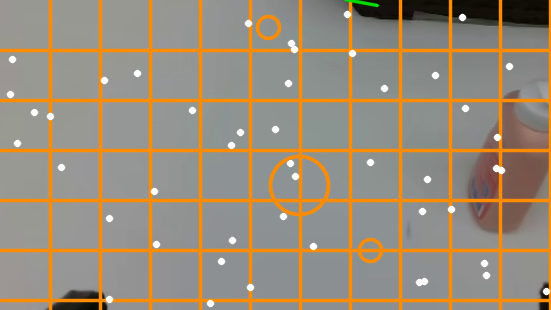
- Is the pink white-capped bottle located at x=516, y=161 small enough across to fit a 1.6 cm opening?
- nope
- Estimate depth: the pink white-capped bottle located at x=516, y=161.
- 35.1 cm
